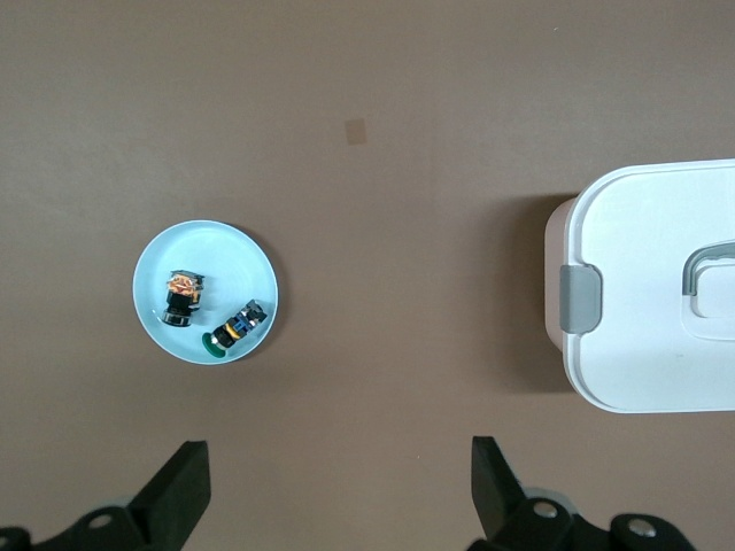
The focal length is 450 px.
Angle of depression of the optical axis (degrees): 82
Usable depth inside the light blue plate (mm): 16
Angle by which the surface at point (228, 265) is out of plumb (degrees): 88
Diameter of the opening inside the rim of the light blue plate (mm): 173
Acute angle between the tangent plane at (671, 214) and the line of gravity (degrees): 90
